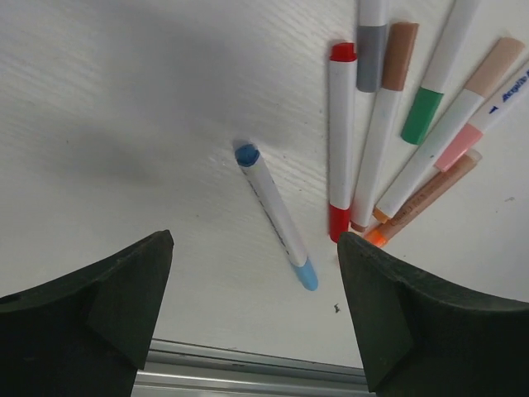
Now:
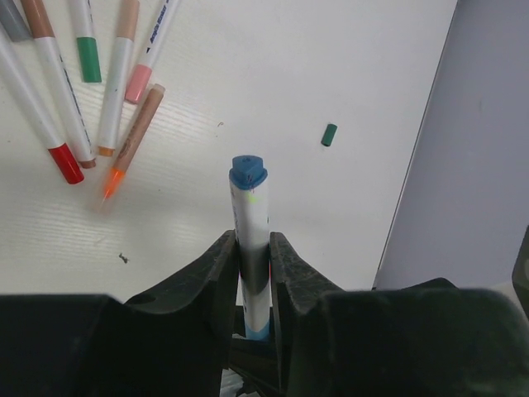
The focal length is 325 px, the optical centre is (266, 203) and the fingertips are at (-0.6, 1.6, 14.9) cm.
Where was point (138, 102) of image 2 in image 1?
[445, 169]
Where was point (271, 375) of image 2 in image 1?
out of view
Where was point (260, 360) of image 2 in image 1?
out of view
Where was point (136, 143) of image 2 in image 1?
[416, 213]
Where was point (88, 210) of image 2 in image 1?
[332, 264]
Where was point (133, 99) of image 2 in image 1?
[442, 166]
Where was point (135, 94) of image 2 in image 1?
[448, 161]
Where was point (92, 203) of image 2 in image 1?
[339, 259]
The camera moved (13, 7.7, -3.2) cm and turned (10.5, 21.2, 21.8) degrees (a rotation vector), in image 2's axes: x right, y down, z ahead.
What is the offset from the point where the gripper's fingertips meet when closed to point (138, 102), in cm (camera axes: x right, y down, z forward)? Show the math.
Match in image 1: (445, 169)
Lens distortion: small
Without the rotation = (445, 169) rotated by (-10.5, -21.2, -21.8) degrees = (299, 193)
Parallax in x = 299 - 138 = 161 px
Pixels from centre = 299 - 266 = 33 px
Depth = (focal length * move right - pixels from centre * move ahead) / parallax = (325 * 13 - 33 * (-3.2)) / 161 = (4225 - (-105.6)) / 161 = 4330.6 / 161 = 26.9 cm
Right of the camera = (x - centre x) * depth / focal length = (138 - 266) * 26.9 / 325 = -10.6 cm
Down from the camera = (y - centre y) * depth / focal length = (102 - 203) * 26.9 / 325 = -8.4 cm
From the fingertips = (right, down, depth) - fingertips = (-10.6, -8.4, 26.9) - (-0.6, 1.6, 14.9) = (-10.0, -10.0, 12.0) cm
Between the fingers? no
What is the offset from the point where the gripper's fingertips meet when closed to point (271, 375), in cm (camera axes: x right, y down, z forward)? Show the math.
Match in image 1: out of view, so can't triangulate
Depth by eye ~ 16.9 cm
Right of the camera ~ 0.2 cm
Down from the camera ~ 9.1 cm
From the fingertips = (right, down, depth) - fingertips = (0.2, 9.1, 16.9) - (-0.6, 1.6, 14.9) = (0.8, 7.5, 2.0) cm
Between the fingers? no
